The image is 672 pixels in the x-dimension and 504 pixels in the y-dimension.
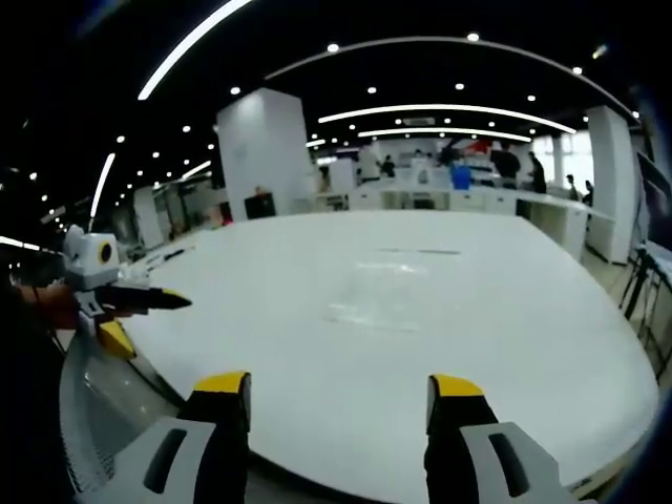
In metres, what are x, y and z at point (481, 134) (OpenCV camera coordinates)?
(3.962, -3.693, 4.294)

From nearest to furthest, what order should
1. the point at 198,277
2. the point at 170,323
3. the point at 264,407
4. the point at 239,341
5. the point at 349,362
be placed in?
the point at 264,407, the point at 349,362, the point at 239,341, the point at 170,323, the point at 198,277

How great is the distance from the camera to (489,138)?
422.4 centimetres

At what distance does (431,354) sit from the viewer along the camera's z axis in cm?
26.9

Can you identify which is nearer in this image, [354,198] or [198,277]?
[198,277]

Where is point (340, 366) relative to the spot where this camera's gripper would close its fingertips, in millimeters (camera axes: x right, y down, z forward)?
(-6, 75, 149)

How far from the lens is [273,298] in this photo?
0.46 meters

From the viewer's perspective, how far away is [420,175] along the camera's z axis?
2335 millimetres

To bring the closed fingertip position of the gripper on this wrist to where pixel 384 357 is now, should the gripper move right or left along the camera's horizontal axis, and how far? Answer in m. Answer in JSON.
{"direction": "right", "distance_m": 0.054}

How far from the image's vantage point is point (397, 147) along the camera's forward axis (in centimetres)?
510.6

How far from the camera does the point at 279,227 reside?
117.1 cm

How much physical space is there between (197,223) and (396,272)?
5651mm

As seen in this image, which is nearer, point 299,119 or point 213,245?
point 213,245

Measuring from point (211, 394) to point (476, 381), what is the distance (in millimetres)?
276

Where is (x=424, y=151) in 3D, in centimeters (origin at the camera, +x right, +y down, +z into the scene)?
(233.5, -313.3, 498.4)

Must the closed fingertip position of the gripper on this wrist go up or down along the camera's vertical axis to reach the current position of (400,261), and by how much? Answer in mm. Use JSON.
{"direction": "up", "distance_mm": 74}

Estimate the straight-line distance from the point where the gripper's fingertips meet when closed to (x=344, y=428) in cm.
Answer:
12.9

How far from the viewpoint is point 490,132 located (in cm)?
414.6

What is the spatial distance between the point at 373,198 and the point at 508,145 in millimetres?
5303

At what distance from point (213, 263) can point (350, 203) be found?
206.9cm

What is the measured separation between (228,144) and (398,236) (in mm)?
3229

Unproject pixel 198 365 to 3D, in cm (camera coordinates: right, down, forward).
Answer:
(-22.3, 15.7, 28.5)

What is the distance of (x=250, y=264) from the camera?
685 mm

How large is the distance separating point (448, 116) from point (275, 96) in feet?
15.23

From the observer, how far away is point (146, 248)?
142.49 inches

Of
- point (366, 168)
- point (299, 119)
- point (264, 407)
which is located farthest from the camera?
point (366, 168)

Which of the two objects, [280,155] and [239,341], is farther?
[280,155]
